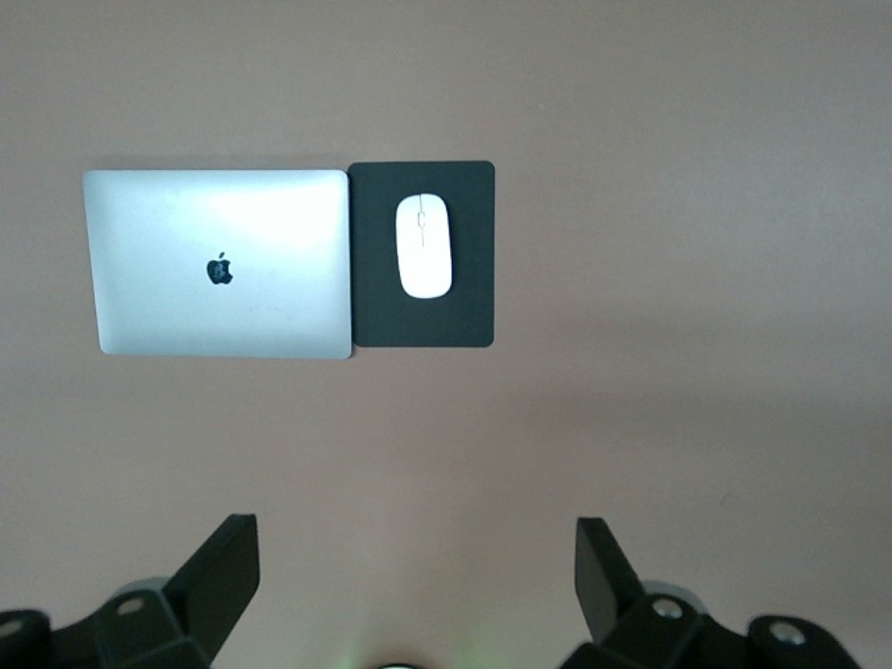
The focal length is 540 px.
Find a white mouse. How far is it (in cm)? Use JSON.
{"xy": [423, 219], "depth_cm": 58.9}
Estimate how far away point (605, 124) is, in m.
0.580
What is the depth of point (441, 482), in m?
0.654
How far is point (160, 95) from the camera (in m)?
0.590
